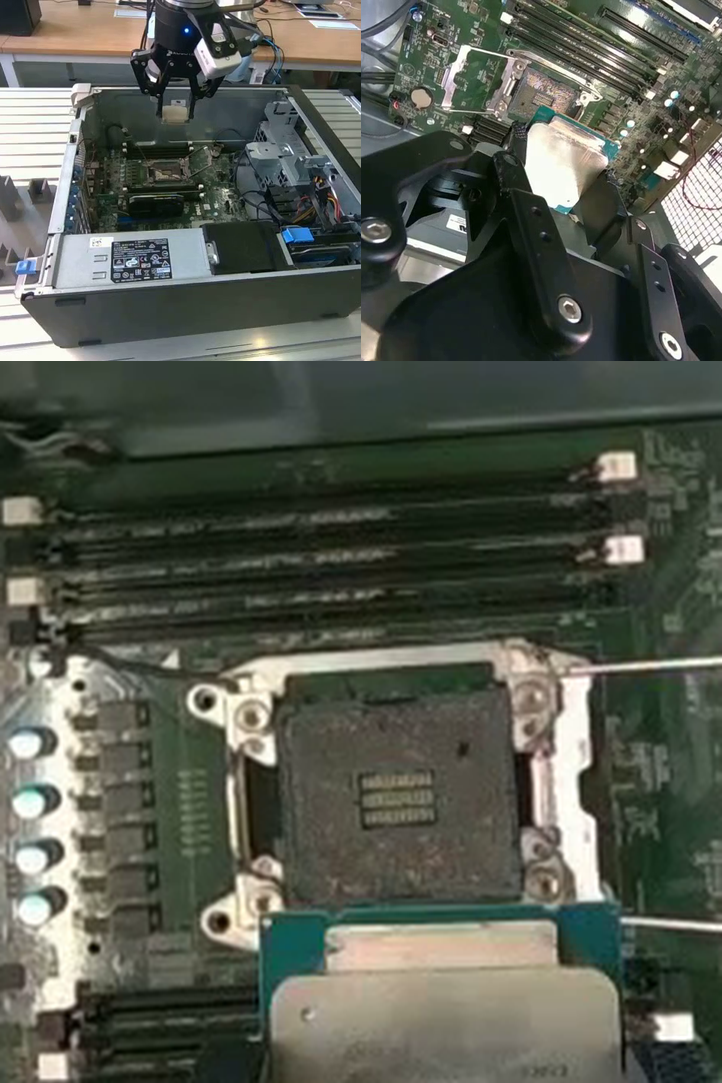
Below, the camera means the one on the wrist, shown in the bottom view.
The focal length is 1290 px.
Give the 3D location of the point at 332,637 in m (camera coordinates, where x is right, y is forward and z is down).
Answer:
(-0.007, 0.326, -0.022)

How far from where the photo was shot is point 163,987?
32.9cm

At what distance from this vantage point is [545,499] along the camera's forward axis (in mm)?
323

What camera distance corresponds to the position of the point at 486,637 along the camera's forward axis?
0.325 metres

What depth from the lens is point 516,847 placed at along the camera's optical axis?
0.323m

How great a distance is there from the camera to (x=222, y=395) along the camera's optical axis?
28.4 centimetres

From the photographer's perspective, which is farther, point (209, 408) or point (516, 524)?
point (516, 524)

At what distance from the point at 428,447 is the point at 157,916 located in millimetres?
137

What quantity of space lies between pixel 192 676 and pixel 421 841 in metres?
0.071

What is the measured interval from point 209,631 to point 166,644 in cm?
1.1

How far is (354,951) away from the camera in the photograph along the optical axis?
170 mm

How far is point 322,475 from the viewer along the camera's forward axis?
1.069 feet

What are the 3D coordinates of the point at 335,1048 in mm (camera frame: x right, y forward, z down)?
(-3, 165, 40)

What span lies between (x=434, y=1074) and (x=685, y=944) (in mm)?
177

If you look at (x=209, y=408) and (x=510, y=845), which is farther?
(x=510, y=845)

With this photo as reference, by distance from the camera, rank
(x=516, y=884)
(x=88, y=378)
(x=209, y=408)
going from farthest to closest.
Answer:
(x=516, y=884), (x=209, y=408), (x=88, y=378)

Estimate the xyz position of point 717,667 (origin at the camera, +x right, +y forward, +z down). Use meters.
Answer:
(0.090, 0.325, -0.014)

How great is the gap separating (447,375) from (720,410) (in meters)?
0.091

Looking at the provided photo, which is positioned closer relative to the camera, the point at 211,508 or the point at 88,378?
the point at 88,378

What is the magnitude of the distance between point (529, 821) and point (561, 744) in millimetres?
21

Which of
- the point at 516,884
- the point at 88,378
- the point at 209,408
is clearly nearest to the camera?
the point at 88,378

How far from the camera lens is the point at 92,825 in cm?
32.9

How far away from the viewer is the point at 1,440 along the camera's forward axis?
306 mm
